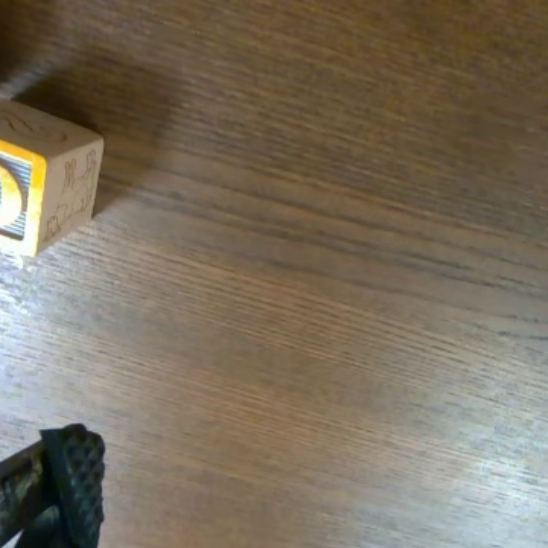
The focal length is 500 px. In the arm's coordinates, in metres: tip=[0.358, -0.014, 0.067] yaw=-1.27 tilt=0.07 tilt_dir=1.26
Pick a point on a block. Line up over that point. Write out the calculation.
Block: at (12, 160)
Spot straight below the gripper: (358, 283)
Error right in the image ≈ -0.086 m
Error up in the image ≈ 0.046 m
Image right, in the arm's axes = (cos(yaw), sin(yaw)) = (cos(-1.27), sin(-1.27)) = (0.296, -0.955)
Image up, in the arm's axes = (-sin(yaw), cos(yaw)) = (0.955, 0.296)
Move = error right × image right + error up × image up = -0.086 × (0.296, -0.955) + 0.046 × (0.955, 0.296) = (0.018, 0.096) m
Goal = tip + move = (0.358, -0.014) + (0.018, 0.096) = (0.376, 0.082) m
Distance to move = √(0.018² + 0.096²) = 0.098 m
Already lined up (within 0.02 m)? 0.098 ≥ 0.02, so no
